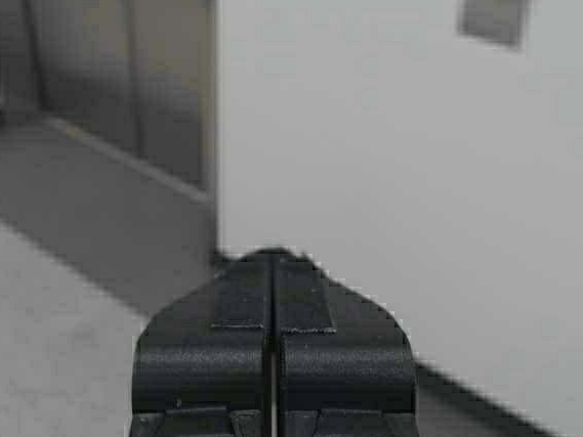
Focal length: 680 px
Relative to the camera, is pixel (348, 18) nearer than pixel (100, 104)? Yes
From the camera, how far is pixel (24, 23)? ~2.33 m
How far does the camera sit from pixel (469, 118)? ~1.23 m
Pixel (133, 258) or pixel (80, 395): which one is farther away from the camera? Pixel (133, 258)
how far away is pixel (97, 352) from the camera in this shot ~1.52 m
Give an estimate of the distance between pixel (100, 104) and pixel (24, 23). ~0.39 m
